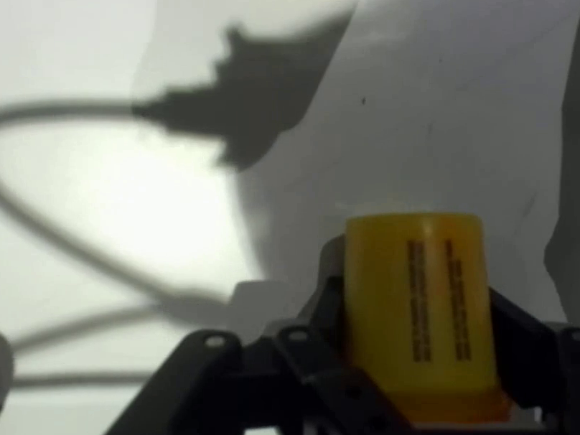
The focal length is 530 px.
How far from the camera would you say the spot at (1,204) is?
around 163 mm

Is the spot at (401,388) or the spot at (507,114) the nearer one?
the spot at (401,388)

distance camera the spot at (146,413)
around 97 mm

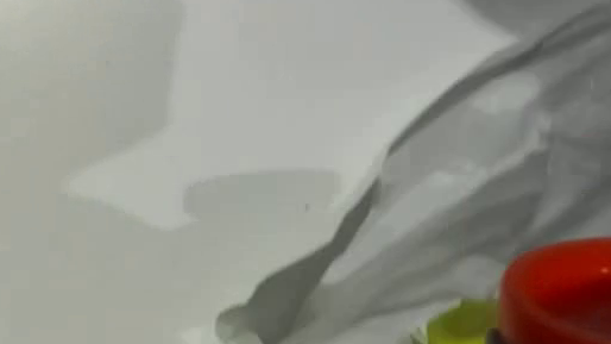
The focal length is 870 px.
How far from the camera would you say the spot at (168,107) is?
around 328 mm

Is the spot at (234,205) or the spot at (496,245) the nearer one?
the spot at (496,245)

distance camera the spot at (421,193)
around 315 mm

